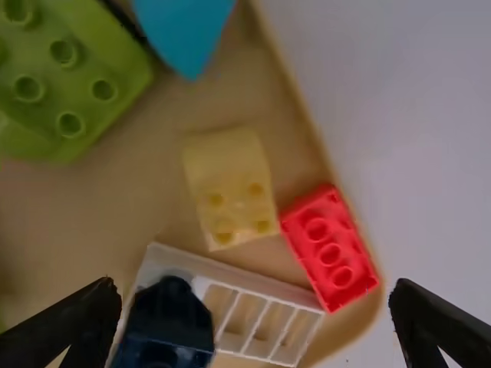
Does a 0.02 metres opening suffice to grasp the pale yellow block across its width? Write 1 for yes and 0 for no.
0
What's the distance from my viewpoint to the pale yellow block?
It's about 0.132 metres away.
i need the depth for the green brick seen at column 65, row 85
0.102 metres or so.
real length of the pale yellow block?
Looks like 0.052 metres.
Compute the depth of the red brick seen at column 330, row 248 in camera coordinates.
Around 0.158 metres.
